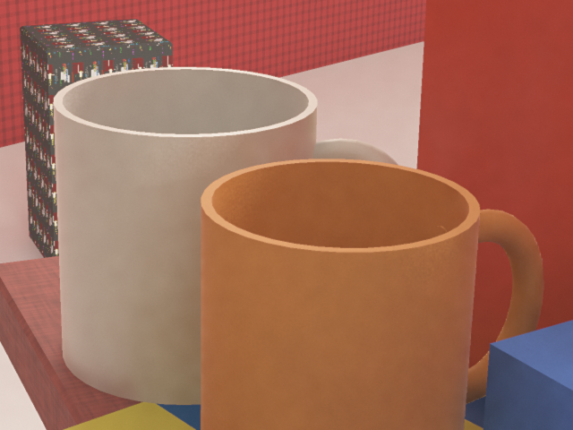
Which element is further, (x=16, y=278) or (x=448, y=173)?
(x=16, y=278)

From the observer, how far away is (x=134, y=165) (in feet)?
1.43

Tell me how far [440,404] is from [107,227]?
0.13 meters

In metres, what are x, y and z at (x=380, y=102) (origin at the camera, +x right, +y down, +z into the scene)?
(0.235, -0.282, 3.444)

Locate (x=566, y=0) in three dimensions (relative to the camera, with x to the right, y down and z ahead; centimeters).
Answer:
(8.6, -6.6, 42.1)

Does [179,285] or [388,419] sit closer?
[388,419]

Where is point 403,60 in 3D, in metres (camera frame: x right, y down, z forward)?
(0.329, -0.435, 3.871)

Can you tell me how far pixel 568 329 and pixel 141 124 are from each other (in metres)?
0.19

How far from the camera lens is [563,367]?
38.4 centimetres

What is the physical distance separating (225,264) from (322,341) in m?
0.03

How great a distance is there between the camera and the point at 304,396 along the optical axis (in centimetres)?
36.5

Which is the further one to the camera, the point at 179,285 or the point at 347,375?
the point at 179,285

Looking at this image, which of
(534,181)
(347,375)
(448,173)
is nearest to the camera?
(347,375)

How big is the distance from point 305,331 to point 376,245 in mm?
75

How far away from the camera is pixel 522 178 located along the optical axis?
449mm

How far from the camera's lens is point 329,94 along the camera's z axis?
138.03 inches

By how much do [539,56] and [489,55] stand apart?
0.069ft

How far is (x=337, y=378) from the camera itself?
362 millimetres

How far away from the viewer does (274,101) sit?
1.656 ft

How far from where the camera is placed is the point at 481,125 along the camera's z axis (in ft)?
1.50

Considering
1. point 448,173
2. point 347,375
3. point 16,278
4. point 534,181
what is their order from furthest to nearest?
point 16,278, point 448,173, point 534,181, point 347,375

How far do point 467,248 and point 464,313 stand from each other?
0.02 meters

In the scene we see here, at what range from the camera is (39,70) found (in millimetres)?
2269
